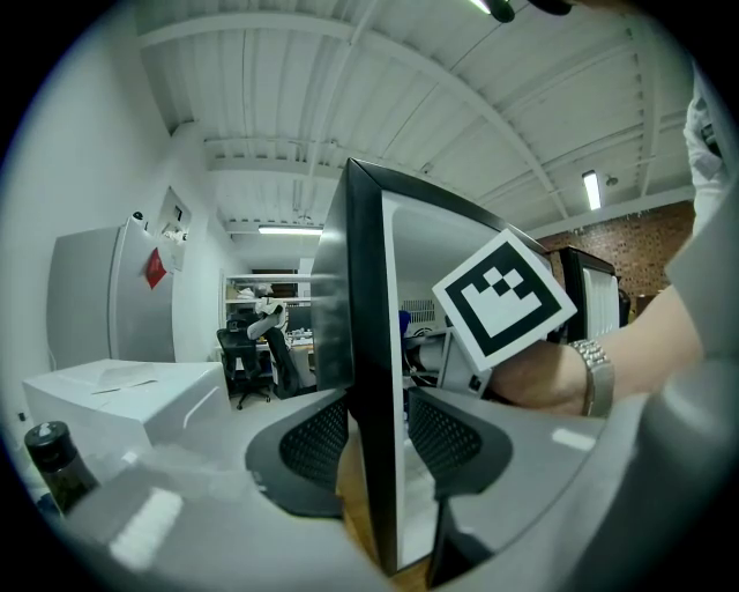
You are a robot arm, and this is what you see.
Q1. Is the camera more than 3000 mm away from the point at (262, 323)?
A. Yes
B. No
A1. B

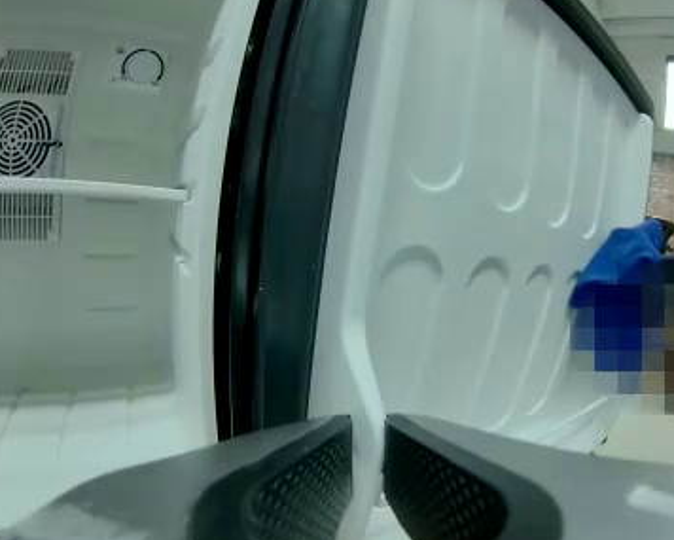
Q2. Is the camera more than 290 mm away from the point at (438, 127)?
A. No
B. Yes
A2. A

